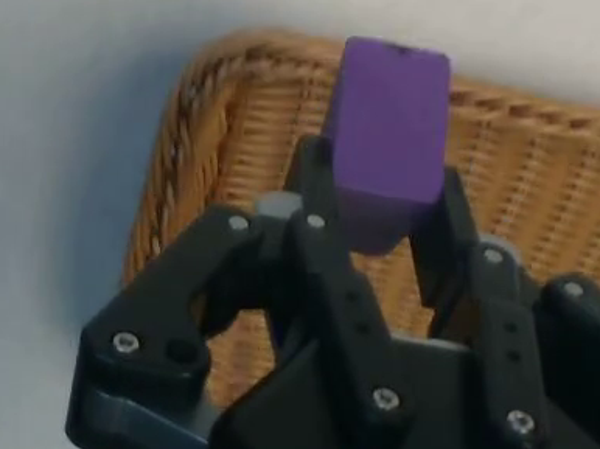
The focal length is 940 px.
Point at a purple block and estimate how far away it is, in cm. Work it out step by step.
Position in the image: (386, 120)
Edge pixels: (375, 254), (392, 45)
Span in pixels = √((392 − 375)² + (254 − 45)²) = 210 px
Real span ≈ 4.9 cm
Depth = focal length × real span / span in pixels = 940 × 4.9 / 210 = 21.9 cm
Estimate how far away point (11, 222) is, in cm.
43.8
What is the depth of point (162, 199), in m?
0.36
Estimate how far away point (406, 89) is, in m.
0.22
